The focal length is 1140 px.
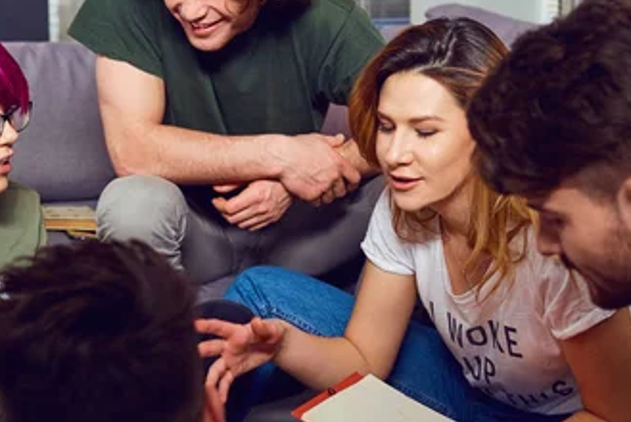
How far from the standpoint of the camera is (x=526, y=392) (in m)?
1.88

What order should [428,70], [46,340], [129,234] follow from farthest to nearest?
[129,234] > [428,70] > [46,340]

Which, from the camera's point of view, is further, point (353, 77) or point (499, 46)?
point (353, 77)

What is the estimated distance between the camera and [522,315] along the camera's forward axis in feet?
5.81

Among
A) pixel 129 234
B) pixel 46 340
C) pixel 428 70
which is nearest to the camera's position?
pixel 46 340

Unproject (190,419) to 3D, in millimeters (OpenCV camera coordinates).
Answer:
(-112, 187, 1032)

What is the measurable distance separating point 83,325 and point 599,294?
1.68 ft

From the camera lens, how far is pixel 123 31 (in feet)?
8.00

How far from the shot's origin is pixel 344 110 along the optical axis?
308 centimetres

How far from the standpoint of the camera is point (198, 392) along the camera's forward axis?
1.06m

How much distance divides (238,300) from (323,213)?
0.47 meters

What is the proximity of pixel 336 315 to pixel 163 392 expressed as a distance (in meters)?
1.15

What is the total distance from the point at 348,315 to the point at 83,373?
1.21 m

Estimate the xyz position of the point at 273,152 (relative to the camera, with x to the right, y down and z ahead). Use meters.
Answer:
(-0.09, -0.12, 2.36)

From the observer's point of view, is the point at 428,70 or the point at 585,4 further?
the point at 428,70

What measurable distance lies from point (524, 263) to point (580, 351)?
0.18m

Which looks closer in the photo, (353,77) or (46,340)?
(46,340)

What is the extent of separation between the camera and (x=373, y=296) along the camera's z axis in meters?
1.97

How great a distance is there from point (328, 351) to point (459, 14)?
152 centimetres

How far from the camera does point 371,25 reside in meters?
2.52

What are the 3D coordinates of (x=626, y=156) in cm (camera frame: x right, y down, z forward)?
(29, -5, 106)

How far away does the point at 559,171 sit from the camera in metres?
1.11

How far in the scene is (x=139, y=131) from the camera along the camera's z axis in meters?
2.42
